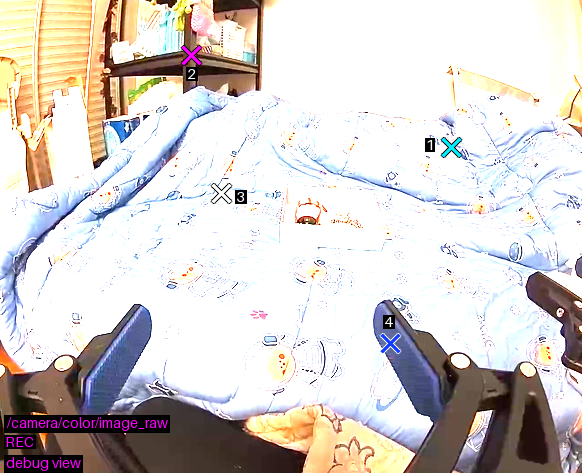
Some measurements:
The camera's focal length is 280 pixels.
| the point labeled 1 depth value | 83.0 cm |
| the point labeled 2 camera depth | 81.1 cm |
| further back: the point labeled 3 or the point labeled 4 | The point labeled 3 |
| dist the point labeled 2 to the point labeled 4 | 107.3 cm |
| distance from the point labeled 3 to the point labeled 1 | 78.8 cm |
